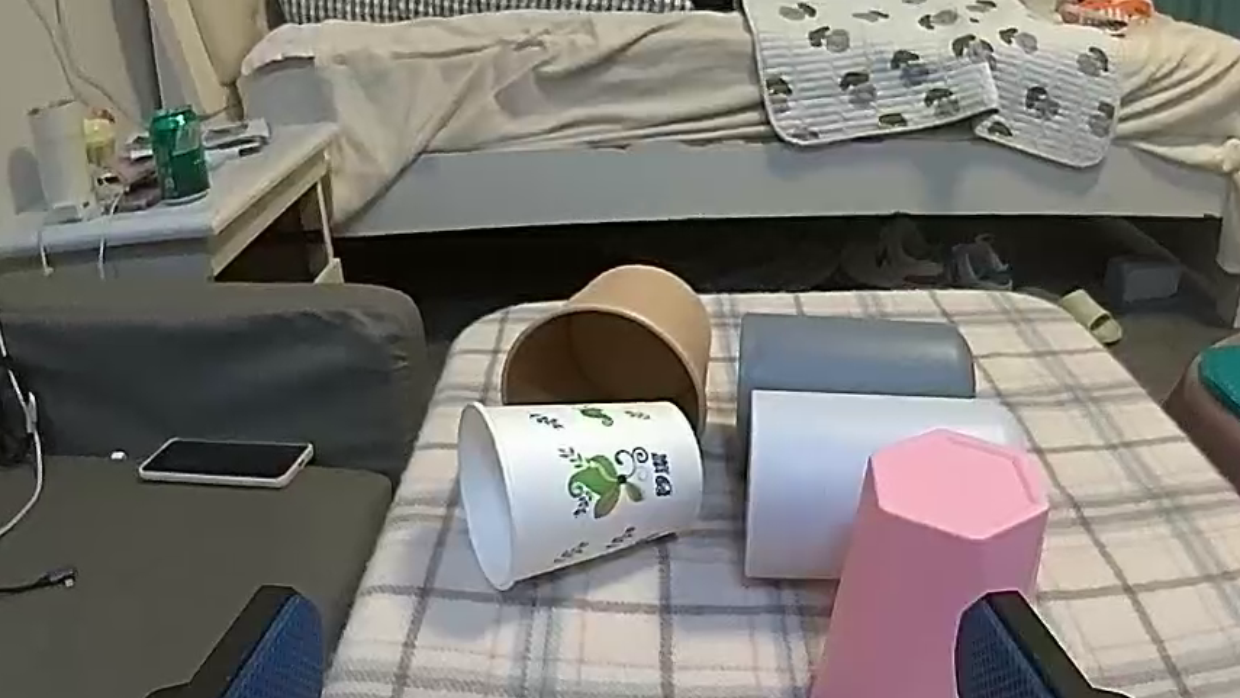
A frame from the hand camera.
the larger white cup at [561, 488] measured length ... 9.3 centimeters
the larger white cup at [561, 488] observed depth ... 31.2 centimeters
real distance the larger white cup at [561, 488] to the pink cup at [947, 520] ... 14.3 centimeters
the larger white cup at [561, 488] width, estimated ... 5.8 centimeters
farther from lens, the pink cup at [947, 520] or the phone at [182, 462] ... the phone
